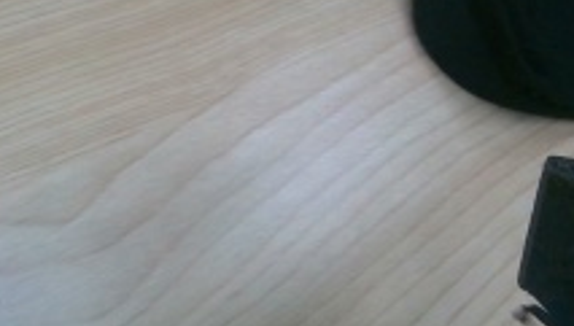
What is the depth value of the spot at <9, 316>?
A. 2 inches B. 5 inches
B. 5 inches
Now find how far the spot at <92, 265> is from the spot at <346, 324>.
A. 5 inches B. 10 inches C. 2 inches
C. 2 inches
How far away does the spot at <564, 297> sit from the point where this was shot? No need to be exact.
4 inches.
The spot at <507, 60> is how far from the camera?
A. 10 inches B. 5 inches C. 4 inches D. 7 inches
D. 7 inches
